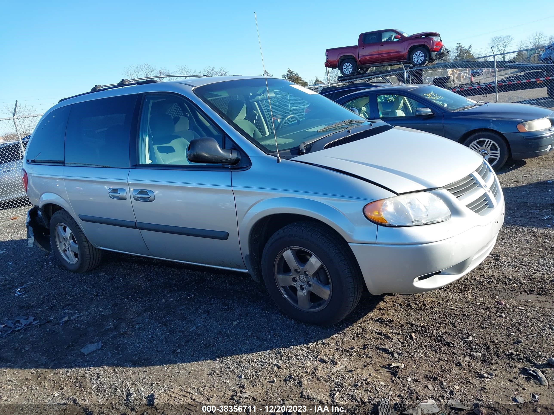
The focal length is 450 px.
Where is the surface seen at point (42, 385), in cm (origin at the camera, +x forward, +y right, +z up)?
(320, -166, -126)

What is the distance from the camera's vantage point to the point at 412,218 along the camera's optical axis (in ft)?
9.39

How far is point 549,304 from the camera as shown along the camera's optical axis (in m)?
3.23

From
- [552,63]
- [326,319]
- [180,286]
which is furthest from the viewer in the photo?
[552,63]

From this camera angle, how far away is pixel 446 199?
9.76 ft

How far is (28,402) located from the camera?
3021mm

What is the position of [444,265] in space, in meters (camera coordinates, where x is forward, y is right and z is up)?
(2.91, 1.08, -0.38)

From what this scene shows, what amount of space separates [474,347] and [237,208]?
190 cm

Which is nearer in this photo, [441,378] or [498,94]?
[441,378]

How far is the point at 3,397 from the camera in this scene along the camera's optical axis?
10.2 feet

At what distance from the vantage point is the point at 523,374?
256 cm

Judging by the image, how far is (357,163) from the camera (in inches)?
124

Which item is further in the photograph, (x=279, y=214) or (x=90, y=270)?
(x=90, y=270)

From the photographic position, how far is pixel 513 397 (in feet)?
7.86

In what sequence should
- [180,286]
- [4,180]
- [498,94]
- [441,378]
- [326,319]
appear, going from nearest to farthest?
1. [441,378]
2. [326,319]
3. [180,286]
4. [4,180]
5. [498,94]

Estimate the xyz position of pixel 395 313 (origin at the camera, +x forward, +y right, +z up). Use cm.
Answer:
(346, 91, -81)

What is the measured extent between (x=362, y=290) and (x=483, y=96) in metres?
15.5

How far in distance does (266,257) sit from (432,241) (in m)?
1.23

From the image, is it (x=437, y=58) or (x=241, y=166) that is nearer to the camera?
(x=241, y=166)

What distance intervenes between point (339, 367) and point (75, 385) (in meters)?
1.83

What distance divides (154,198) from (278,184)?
129 cm

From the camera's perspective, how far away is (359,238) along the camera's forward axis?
295cm

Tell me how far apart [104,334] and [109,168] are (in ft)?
5.06
